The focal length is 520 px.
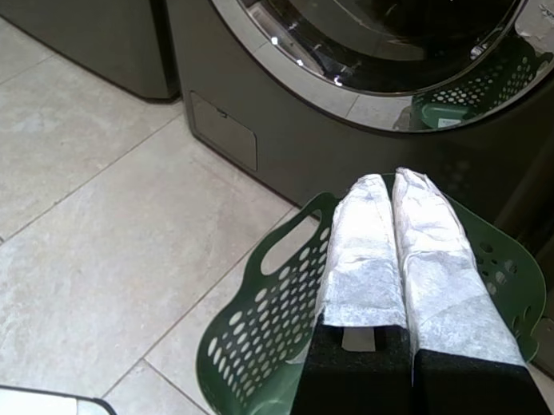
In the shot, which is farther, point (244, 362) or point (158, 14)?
point (158, 14)

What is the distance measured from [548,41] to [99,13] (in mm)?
841

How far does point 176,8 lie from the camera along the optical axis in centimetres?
86.3

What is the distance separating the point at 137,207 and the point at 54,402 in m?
0.491

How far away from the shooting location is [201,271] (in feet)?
3.095

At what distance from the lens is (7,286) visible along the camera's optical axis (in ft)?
3.043

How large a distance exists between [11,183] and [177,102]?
0.362 metres

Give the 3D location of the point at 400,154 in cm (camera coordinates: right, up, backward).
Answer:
(17.7, 7.6, -72.5)

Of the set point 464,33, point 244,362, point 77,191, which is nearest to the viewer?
point 464,33

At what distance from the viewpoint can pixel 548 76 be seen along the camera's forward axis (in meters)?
0.522

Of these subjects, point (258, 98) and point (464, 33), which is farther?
point (258, 98)

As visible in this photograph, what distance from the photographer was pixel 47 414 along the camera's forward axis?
569 millimetres

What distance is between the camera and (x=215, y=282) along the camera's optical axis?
0.931 meters

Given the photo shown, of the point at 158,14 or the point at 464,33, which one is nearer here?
the point at 464,33

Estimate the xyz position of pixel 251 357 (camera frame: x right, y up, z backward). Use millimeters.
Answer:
(-32, -202, -703)

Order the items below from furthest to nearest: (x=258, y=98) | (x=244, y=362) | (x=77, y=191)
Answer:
(x=77, y=191) → (x=258, y=98) → (x=244, y=362)

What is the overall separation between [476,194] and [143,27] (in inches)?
27.35

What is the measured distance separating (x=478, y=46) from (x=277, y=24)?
0.301 metres

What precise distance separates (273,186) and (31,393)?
55.6 cm

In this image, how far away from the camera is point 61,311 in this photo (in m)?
0.903

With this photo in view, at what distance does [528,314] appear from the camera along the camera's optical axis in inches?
23.63

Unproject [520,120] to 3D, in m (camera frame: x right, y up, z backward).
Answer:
(0.288, 0.104, -0.578)

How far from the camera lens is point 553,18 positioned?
18.68 inches
